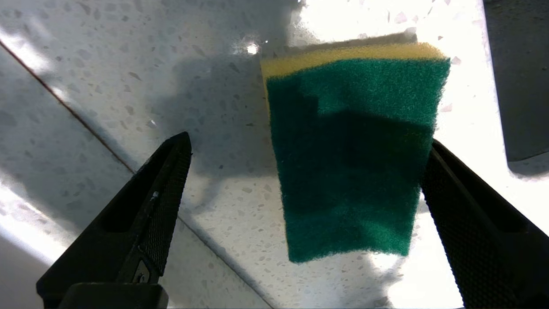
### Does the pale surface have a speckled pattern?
Yes, it is speckled.

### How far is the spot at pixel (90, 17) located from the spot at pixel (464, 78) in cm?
13.5

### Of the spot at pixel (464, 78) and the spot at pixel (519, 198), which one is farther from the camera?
spot at pixel (519, 198)

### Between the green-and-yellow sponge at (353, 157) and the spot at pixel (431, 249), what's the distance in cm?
9.3

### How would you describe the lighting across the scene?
The lighting is uneven, with bright glare in some areas and dark shadows in others.

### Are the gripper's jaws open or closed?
The gripper's jaws are open.

